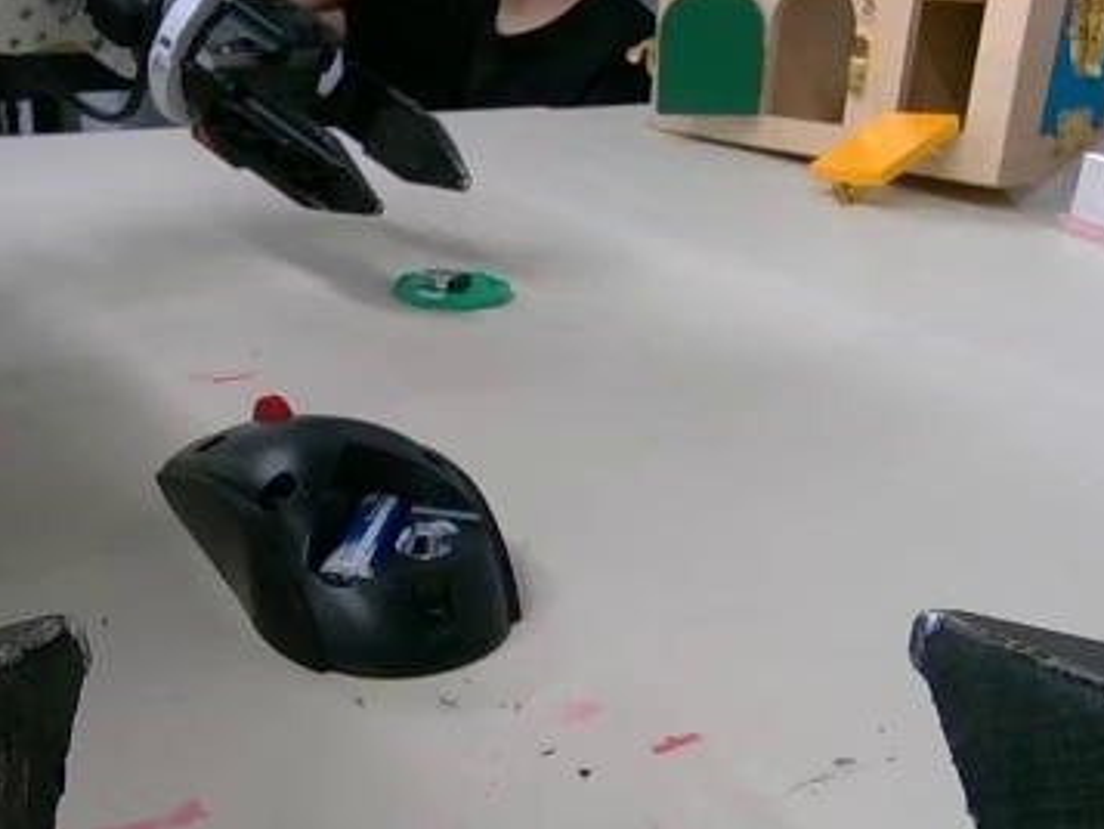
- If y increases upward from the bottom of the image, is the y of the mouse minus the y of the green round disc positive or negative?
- negative
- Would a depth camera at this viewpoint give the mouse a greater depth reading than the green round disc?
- no
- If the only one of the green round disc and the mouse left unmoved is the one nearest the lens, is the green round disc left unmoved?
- no
